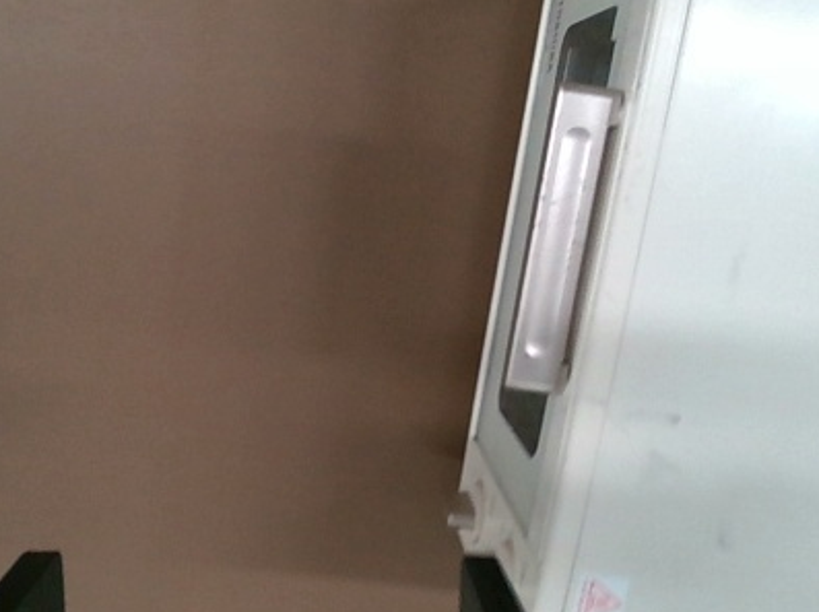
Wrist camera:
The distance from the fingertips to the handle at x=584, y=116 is 9.7 inches.
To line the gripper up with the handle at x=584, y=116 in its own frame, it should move 4.6 inches to the right and 4.1 inches up.
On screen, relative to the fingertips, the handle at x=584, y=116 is higher.
